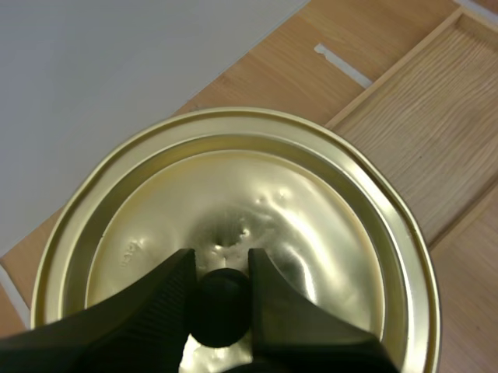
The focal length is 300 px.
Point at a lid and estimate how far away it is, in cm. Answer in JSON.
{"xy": [226, 182], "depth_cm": 14.5}
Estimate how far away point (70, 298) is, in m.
0.14
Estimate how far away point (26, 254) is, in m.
0.34
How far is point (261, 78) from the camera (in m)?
0.37
